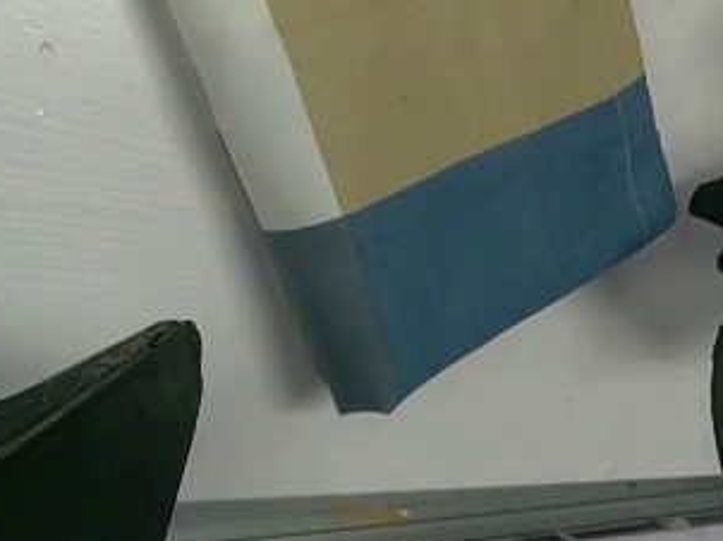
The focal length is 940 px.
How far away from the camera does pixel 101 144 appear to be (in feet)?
0.916

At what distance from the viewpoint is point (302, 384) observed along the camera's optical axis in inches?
12.92

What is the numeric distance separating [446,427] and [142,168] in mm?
153

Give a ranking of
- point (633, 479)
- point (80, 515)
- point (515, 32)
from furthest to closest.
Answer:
point (633, 479) → point (515, 32) → point (80, 515)

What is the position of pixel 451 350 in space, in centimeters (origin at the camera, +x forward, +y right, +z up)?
(30.5, 3.0, -2.6)

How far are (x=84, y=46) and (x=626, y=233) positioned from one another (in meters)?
0.198

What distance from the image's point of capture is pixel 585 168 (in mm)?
332

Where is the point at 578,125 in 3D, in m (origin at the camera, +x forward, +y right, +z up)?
(0.327, 0.077, 0.051)

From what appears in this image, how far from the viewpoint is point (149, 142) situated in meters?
0.285

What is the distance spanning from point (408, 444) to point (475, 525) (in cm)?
5.4

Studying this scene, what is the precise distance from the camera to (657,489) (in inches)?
17.06

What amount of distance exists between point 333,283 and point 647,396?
0.651 feet

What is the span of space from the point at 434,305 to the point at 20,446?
0.207 metres

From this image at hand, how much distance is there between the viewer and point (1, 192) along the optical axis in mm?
270

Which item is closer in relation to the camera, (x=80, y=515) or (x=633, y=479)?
(x=80, y=515)

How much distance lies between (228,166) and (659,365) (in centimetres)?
22.4

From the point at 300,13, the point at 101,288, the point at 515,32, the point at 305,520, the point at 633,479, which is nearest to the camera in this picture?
the point at 300,13

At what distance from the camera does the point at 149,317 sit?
0.297 m

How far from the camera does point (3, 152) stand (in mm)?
267

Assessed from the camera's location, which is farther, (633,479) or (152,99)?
(633,479)

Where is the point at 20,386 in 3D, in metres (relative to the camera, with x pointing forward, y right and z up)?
(0.284, -0.096, -0.033)

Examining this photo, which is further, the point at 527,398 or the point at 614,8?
the point at 527,398

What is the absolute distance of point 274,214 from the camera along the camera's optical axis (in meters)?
0.279
